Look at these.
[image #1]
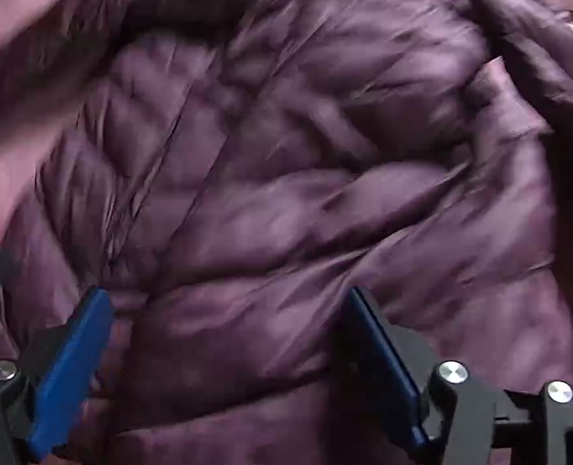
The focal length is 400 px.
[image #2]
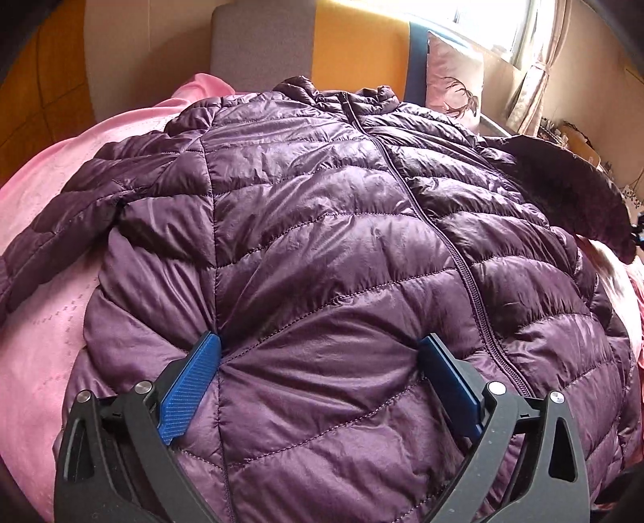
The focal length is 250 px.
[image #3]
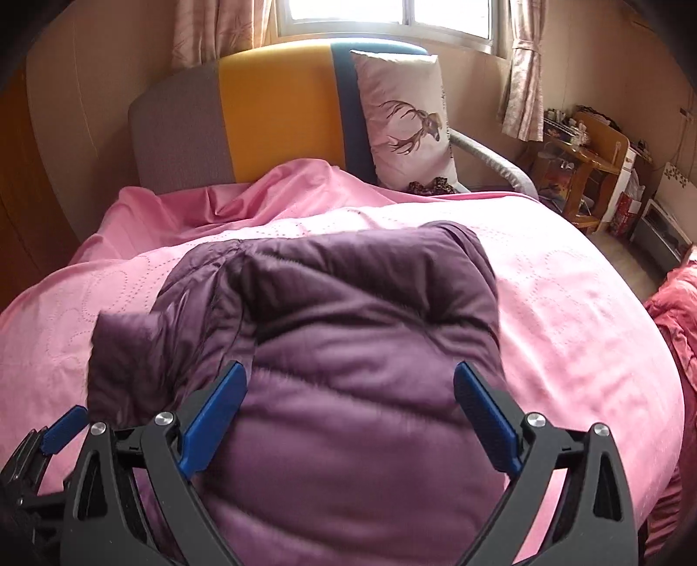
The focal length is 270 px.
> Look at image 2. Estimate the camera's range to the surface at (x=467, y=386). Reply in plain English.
The range from the camera to the surface at (x=467, y=386) is 0.069 m.
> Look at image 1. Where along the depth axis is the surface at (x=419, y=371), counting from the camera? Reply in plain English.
Relative to the camera, the surface at (x=419, y=371) sits at a depth of 0.081 m.
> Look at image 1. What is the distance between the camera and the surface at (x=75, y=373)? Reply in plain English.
Looking through the camera, the surface at (x=75, y=373) is about 0.083 m away.
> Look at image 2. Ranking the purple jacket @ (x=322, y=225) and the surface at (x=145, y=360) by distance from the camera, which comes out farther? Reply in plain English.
Of the purple jacket @ (x=322, y=225) and the surface at (x=145, y=360), the camera is farther from the purple jacket @ (x=322, y=225).
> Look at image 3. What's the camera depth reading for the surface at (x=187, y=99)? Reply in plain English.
The camera sees the surface at (x=187, y=99) at a depth of 0.977 m.
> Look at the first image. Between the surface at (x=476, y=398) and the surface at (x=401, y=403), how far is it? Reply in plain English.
The actual distance between the surface at (x=401, y=403) and the surface at (x=476, y=398) is close to 0.016 m.
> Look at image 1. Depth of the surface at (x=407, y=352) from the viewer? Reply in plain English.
The z-distance from the camera to the surface at (x=407, y=352) is 0.086 m.
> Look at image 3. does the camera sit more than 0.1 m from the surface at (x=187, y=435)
No.
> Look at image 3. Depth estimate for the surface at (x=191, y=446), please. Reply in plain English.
Seen from the camera, the surface at (x=191, y=446) lies at a depth of 0.061 m.
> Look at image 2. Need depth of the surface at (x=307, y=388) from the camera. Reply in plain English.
The camera sees the surface at (x=307, y=388) at a depth of 0.088 m.
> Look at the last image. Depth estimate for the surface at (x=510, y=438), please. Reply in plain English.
Along the camera's viewing axis, the surface at (x=510, y=438) is 0.063 m out.
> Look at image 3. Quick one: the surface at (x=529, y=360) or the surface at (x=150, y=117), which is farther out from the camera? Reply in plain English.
Between the surface at (x=150, y=117) and the surface at (x=529, y=360), the greater distance from the camera belongs to the surface at (x=150, y=117).
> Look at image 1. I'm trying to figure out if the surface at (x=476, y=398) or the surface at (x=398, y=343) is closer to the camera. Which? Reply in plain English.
Between the surface at (x=476, y=398) and the surface at (x=398, y=343), the one more in the foreground is the surface at (x=476, y=398).
